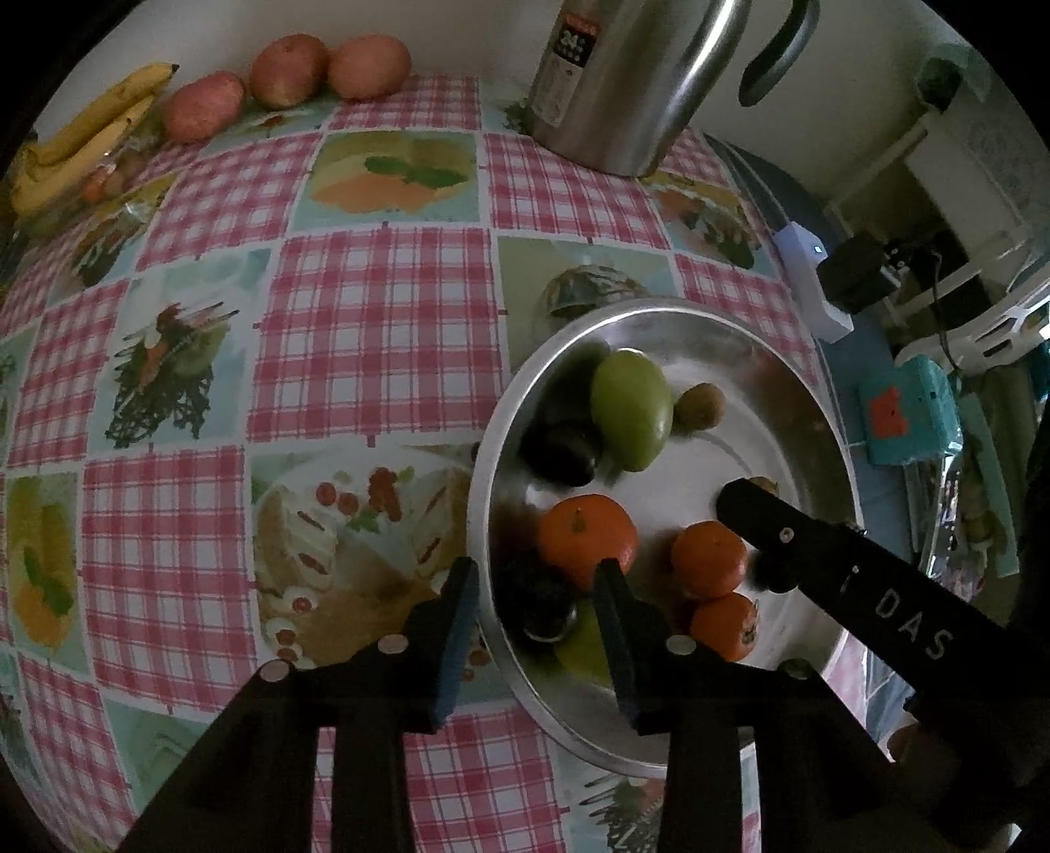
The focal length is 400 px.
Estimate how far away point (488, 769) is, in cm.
13.9
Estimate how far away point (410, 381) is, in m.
0.174
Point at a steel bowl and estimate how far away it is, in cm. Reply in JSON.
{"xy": [774, 430], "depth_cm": 21.7}
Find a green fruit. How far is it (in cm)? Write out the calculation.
Position in the image: (632, 404)
Edge pixels: (607, 357), (656, 455)
Span in the image = sqrt((656 - 607)^2 + (455 - 357)^2) = 110 px
Actual span: about 4.7 cm
Distance from the camera = focal length * actual span / span in the image = 400 * 4.7 / 110 = 17.1 cm
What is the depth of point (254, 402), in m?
0.153
